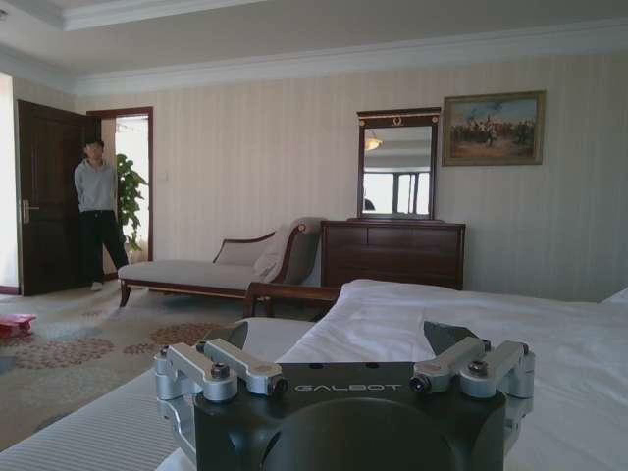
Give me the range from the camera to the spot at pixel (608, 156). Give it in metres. 3.08 meters
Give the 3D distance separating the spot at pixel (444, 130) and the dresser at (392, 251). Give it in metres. 1.21 meters
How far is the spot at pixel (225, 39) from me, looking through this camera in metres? 3.48 meters
